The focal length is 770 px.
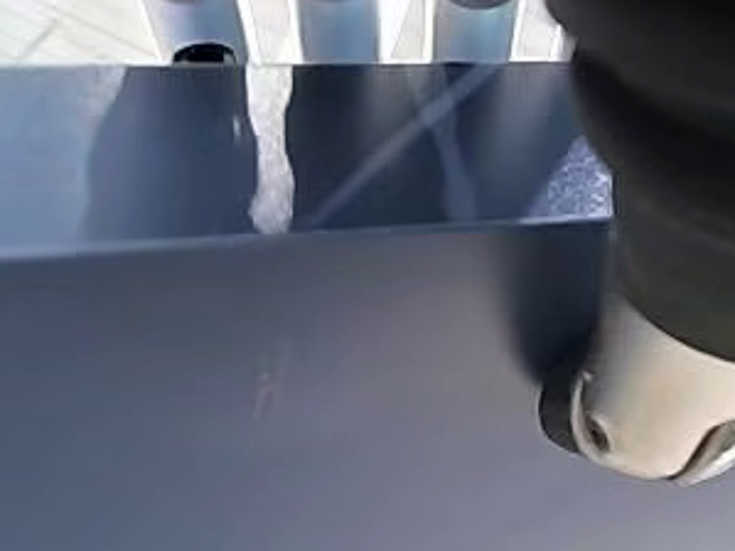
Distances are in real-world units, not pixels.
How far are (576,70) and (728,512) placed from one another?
10.7 centimetres

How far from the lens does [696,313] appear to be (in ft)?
0.259

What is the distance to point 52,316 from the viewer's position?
9.0 centimetres

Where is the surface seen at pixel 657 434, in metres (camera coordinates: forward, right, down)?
(0.092, 0.036, 0.020)

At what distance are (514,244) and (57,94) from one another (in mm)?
63

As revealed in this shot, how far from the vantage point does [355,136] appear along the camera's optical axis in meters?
0.097

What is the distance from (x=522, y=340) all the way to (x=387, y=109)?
3.6cm

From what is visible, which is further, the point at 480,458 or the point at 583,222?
the point at 480,458

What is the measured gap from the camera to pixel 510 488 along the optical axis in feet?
0.410

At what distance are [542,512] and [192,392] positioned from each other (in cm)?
6.8

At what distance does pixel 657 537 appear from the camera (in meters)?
0.144

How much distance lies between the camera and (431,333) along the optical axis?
0.327 feet

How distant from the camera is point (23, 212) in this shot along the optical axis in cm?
8.8

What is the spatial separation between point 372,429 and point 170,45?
0.071 metres

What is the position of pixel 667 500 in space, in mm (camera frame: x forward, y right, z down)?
(136, 55, 41)

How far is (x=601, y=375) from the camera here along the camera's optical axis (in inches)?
3.81

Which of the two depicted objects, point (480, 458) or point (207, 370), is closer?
point (207, 370)

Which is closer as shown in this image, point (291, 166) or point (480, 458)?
point (291, 166)

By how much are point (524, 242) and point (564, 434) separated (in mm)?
35

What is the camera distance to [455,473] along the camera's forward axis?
11.9cm

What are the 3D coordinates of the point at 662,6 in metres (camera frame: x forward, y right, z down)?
(0.061, 0.023, -0.021)
